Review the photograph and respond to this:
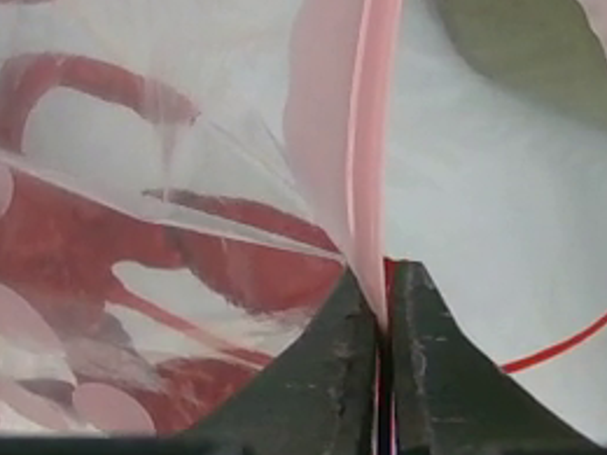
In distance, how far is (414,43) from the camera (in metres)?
0.461

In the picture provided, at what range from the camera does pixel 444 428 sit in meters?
0.084

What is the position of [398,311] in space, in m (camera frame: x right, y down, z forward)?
(0.012, 0.010, 0.122)

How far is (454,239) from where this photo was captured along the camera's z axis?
47.3 centimetres

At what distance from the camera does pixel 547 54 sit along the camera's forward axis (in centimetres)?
41.4

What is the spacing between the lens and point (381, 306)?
0.126 meters

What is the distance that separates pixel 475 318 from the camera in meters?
0.479

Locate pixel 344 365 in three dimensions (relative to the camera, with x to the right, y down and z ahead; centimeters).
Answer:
(0.4, 1.5, 10.2)

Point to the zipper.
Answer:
(337, 52)

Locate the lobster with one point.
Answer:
(33, 218)

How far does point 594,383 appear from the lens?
507 millimetres

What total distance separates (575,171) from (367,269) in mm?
387

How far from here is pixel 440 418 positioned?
0.284ft
